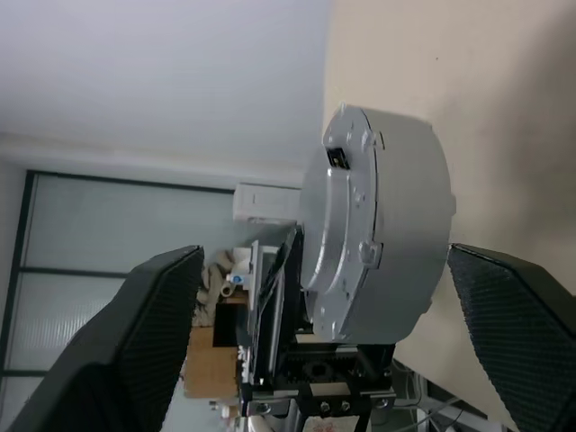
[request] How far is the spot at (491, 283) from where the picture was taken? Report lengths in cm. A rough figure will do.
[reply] Depth: 8cm.
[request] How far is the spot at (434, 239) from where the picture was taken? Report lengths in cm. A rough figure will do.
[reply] Depth: 9cm.
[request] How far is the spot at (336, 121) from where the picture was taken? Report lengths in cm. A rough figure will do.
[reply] Depth: 13cm.
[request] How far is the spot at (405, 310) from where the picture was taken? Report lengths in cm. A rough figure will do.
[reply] Depth: 10cm.
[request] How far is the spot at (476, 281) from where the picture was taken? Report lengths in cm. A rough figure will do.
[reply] Depth: 9cm.
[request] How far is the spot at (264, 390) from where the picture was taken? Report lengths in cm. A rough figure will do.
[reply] Depth: 15cm.
